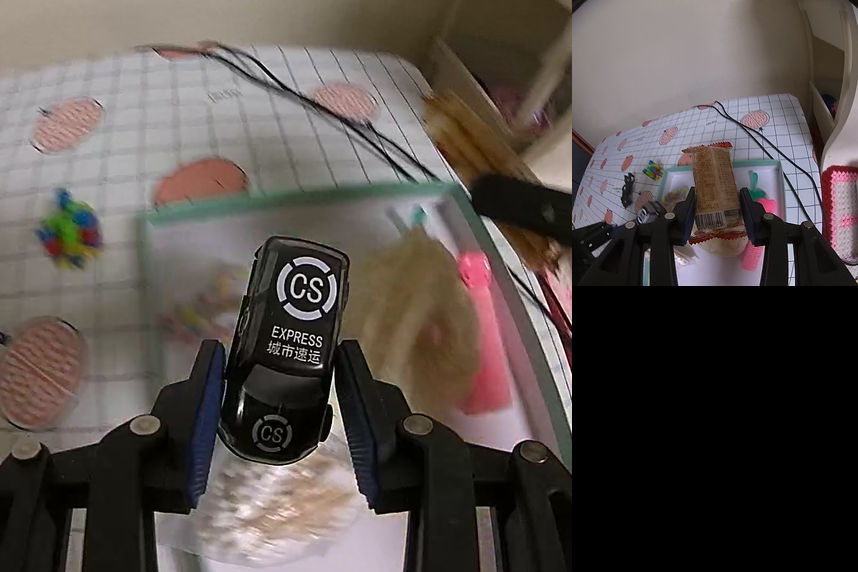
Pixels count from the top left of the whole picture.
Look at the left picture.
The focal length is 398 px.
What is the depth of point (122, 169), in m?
0.279
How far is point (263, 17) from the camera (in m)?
0.426
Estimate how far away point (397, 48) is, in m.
0.488
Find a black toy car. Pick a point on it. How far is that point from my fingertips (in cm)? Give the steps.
Where the fingertips would meet: pixel (275, 354), depth ≈ 13.1 cm
Black toy car: pixel (294, 324), depth ≈ 10.4 cm
Forward = object depth - fingertip depth = 10.4 - 13.1 = -2.7 cm
Right of the fingertips ≈ 0.5 cm
Down from the fingertips ≈ -1.5 cm
Distance = sqrt(forward^2 + right^2 + down^2) = sqrt((-2.7)^2 + 0.5^2 + (-1.5)^2) = 3.1 cm
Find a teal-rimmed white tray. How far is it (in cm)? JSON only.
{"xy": [278, 203], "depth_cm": 25.3}
